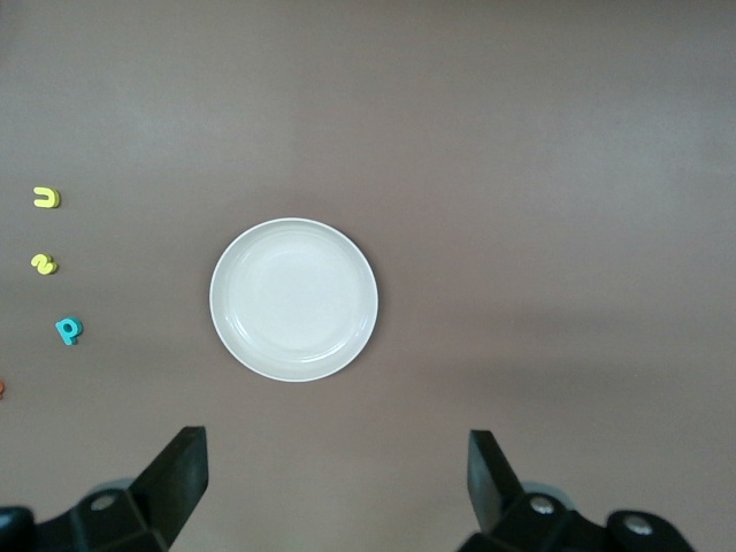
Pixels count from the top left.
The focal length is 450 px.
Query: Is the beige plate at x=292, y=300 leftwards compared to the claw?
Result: yes
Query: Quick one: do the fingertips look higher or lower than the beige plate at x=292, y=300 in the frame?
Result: lower
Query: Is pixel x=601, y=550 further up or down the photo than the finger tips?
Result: down
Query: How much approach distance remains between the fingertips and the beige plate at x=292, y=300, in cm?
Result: 38.3
